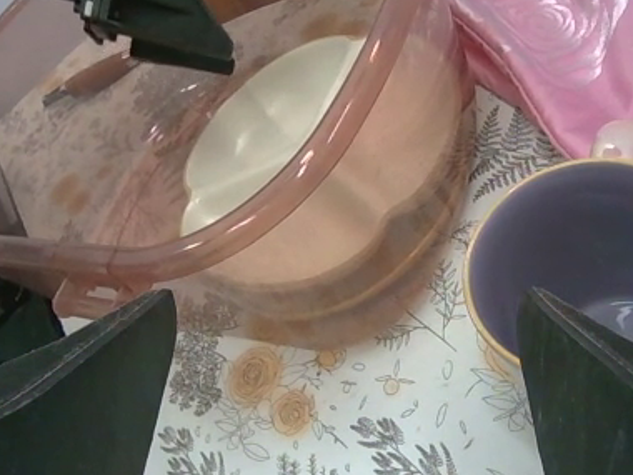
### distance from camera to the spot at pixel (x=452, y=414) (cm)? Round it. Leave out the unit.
34

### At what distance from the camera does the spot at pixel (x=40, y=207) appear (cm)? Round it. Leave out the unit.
67

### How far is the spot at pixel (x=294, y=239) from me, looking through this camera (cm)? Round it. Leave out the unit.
33

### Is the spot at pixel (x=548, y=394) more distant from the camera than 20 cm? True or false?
False.

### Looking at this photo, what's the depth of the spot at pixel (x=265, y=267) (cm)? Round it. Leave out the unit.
35

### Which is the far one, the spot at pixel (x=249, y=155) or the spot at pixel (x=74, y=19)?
spot at pixel (x=74, y=19)

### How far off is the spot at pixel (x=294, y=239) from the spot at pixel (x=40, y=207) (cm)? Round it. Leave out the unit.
44

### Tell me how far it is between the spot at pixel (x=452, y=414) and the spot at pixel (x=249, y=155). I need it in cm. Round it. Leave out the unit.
25

